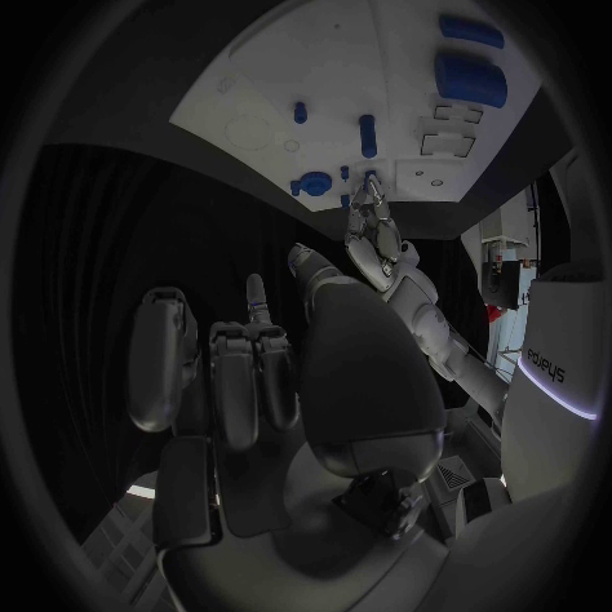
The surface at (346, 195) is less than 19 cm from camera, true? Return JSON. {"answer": false}
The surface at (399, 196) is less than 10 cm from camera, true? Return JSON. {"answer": false}
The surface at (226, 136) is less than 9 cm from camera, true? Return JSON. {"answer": false}
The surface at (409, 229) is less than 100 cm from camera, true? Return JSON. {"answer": true}
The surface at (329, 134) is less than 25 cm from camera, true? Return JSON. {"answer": true}
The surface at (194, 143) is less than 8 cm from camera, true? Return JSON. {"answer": false}
